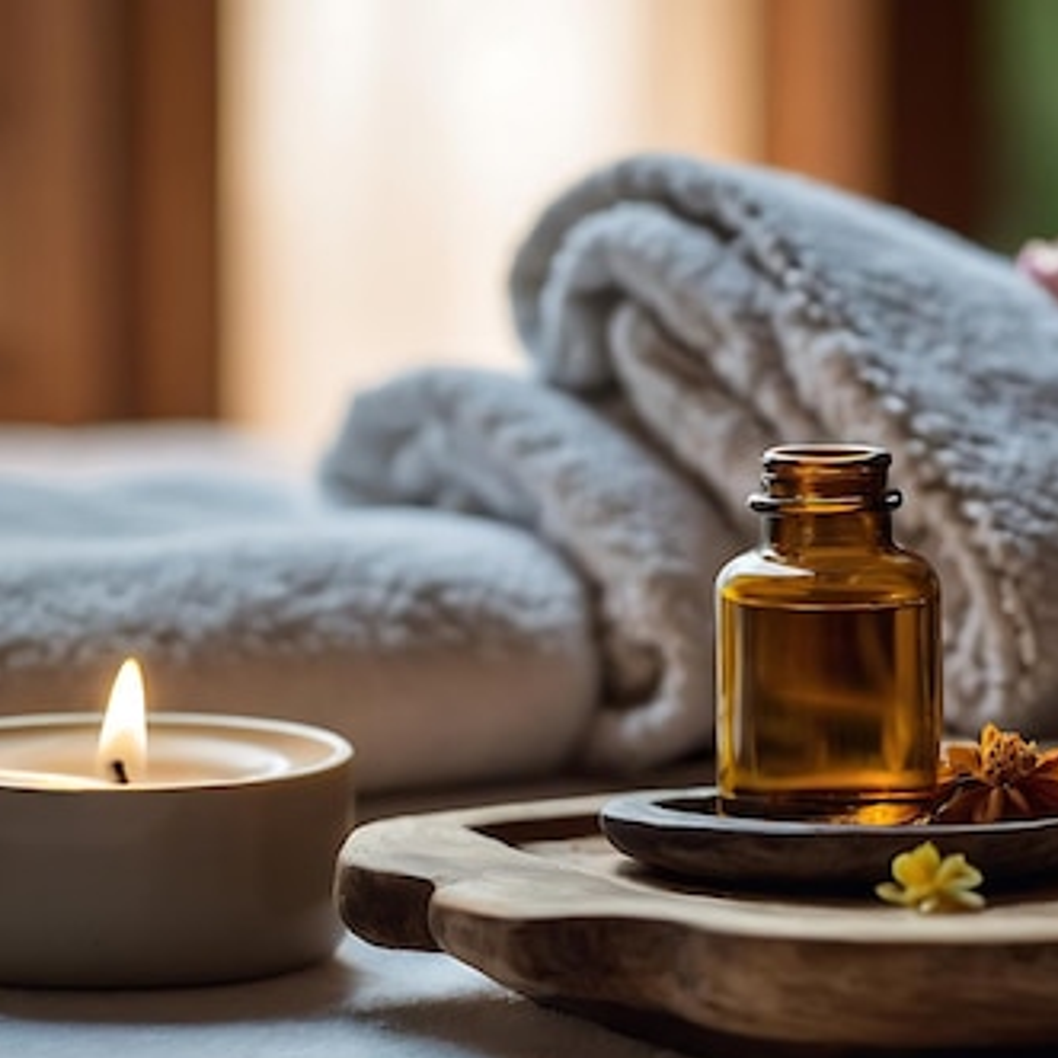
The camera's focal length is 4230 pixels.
In this picture, how far from the camera is the amber glass bottle?
A) 17 inches B) 36 inches
Answer:
B
Work out how far pixel (794, 557) is from the camera's viewpoint.
A) 24 inches B) 16 inches C) 36 inches D) 11 inches
Answer:
C
I want to know how far the amber glass bottle at (826, 650) is from the white ceramic candle holder at (107, 848).
A) 6 inches B) 39 inches C) 21 inches D) 11 inches
Answer:
A
How far off is the white ceramic candle holder from whoever took this picture?
A) 18 inches B) 35 inches
Answer:
B
Report the point-to-point distance between pixel (733, 938) and pixel (778, 637).
A) 5 inches B) 8 inches
Answer:
A
What depth would a depth sensor at the camera report for pixel (733, 938)?
A) 68 inches B) 15 inches C) 32 inches
Answer:
C
What's the depth of pixel (902, 781) in this frame?
A) 11 inches B) 17 inches C) 36 inches D) 24 inches
Answer:
C
